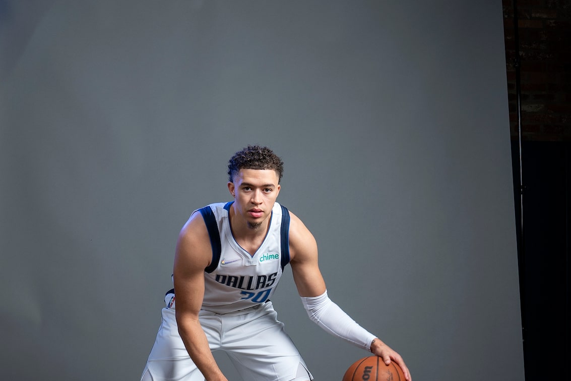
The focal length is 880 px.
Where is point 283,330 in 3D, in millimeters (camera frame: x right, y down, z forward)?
(-7, 614, 3822)

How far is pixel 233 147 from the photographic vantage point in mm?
4571

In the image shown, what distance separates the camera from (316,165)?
4.56 meters

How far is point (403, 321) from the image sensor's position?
173 inches

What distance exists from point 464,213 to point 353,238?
0.59 meters

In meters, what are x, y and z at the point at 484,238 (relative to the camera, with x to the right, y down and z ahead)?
(1.01, 0.25, 4.50)

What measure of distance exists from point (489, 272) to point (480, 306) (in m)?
0.18

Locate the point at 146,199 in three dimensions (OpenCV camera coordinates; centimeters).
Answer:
(-71, 5, 448)

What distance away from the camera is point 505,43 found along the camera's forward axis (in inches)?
226

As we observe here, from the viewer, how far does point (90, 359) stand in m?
4.28

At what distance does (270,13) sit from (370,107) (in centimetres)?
73

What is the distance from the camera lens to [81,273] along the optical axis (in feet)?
14.3

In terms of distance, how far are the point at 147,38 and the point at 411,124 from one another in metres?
1.46

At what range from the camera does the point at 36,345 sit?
14.0 feet

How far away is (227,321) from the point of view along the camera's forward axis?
3.52 m

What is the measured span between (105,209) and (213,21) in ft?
3.79

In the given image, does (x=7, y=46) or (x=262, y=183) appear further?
(x=7, y=46)

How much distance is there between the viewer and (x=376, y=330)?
439 cm

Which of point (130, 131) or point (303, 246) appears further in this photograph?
point (130, 131)

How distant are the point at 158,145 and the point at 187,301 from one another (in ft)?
4.74
